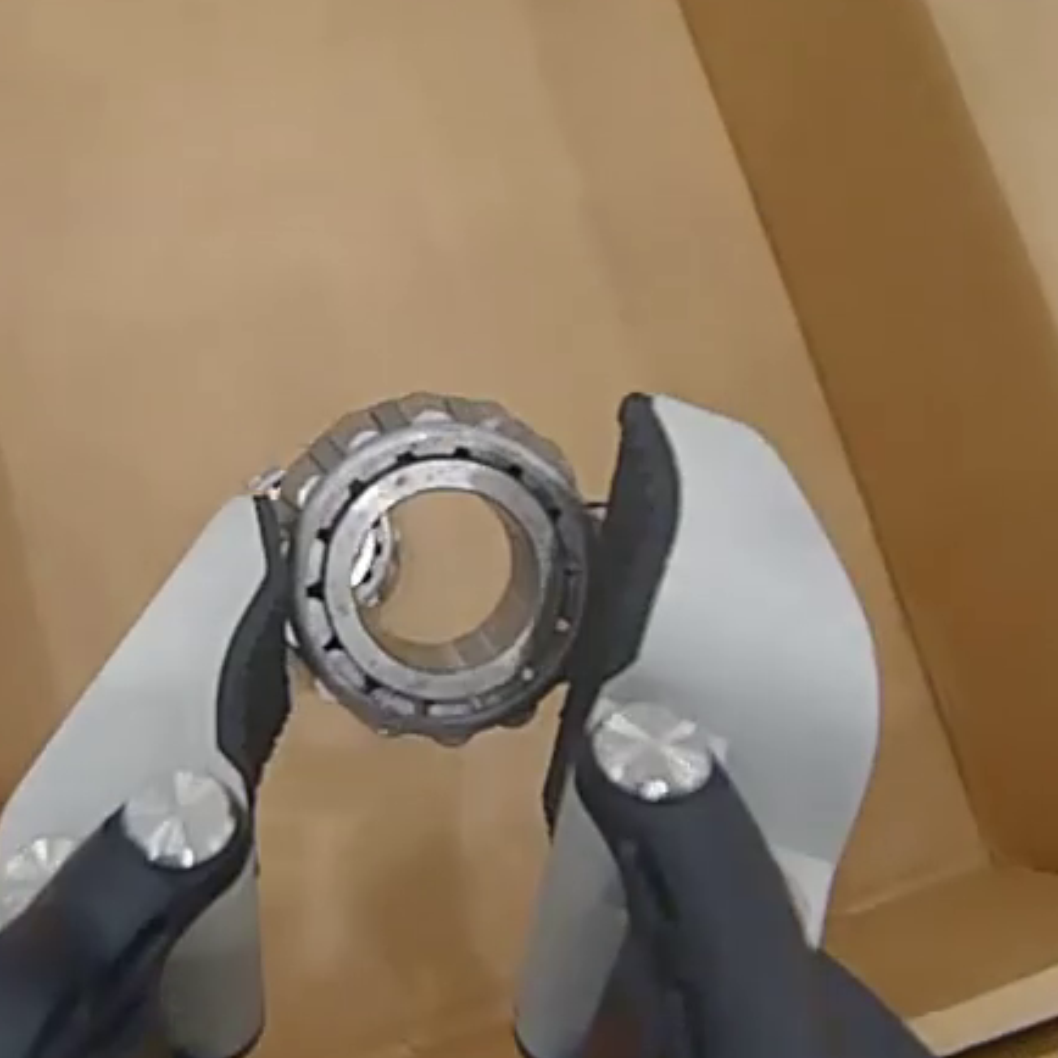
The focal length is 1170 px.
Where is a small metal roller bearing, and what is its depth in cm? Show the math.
Pixel: (388, 454)
Endpoints: (417, 394), (461, 740)
Apparent size = √((461 − 417)² + (740 − 394)²) = 349 px
Physical size ≈ 3.8 cm
Depth = focal length × physical size / apparent size = 1170 × 3.8 / 349 = 12.7 cm
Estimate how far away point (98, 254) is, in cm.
26.0
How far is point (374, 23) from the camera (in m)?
0.273
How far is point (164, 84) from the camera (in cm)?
26.9
